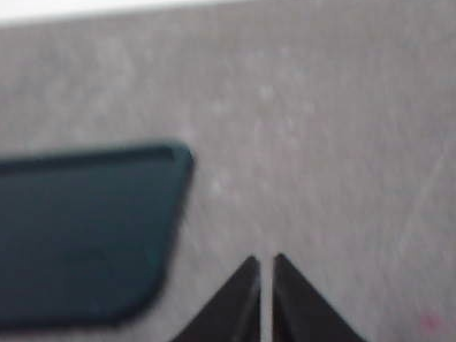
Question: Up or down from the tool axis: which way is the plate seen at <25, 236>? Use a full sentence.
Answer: In gripper coordinates, pointing straight at the plate seen at <25, 236> requires the gripper to move down.

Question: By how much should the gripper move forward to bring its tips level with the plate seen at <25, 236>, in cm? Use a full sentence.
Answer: To be level with the plate seen at <25, 236>, the gripper must still advance 18.9cm.

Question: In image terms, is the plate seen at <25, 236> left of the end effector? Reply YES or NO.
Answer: YES.

